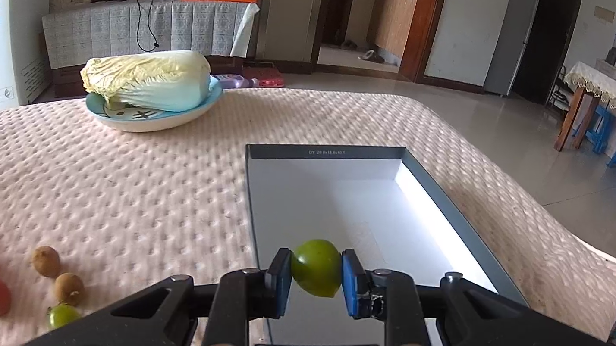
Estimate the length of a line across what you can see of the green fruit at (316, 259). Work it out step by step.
True span ≈ 2.5 cm
Edges: (316, 239), (316, 296)
Span in the image = 296 - 239 = 57 px
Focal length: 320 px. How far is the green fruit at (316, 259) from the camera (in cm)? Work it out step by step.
Distance = focal length × true span / span in the image = 320 × 2.5 / 57 = 14.0 cm
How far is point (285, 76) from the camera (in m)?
2.108
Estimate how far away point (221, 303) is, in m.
0.080
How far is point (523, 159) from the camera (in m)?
1.801
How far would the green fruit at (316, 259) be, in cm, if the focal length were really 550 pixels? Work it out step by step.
Distance = focal length × true span / span in the image = 550 × 2.5 / 57 = 24.1 cm
